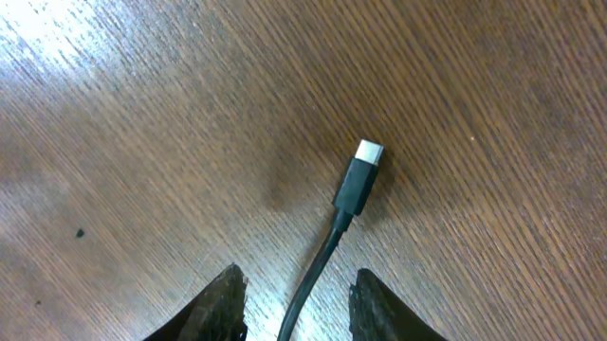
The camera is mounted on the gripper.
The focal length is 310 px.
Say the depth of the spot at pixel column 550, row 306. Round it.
0.11 metres
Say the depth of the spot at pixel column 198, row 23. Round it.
0.11 metres
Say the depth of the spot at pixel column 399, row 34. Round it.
0.10 metres
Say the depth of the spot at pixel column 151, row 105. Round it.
0.11 metres
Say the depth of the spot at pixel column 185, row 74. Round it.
0.11 metres
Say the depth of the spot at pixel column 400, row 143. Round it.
0.11 metres
